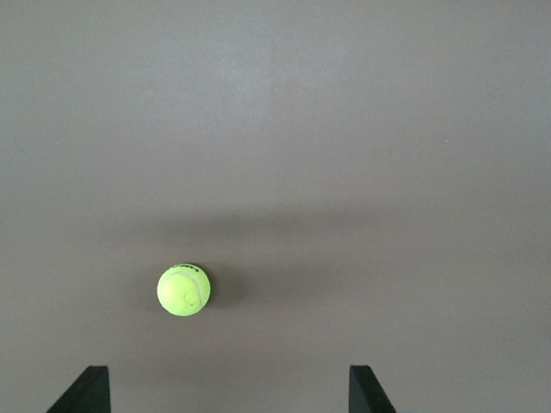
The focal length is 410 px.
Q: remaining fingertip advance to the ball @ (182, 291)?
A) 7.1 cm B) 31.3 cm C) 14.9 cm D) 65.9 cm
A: B)
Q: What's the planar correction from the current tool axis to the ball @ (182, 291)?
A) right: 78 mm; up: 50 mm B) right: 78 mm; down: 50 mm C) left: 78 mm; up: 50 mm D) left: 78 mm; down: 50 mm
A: D)
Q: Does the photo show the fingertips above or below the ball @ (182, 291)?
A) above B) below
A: B)
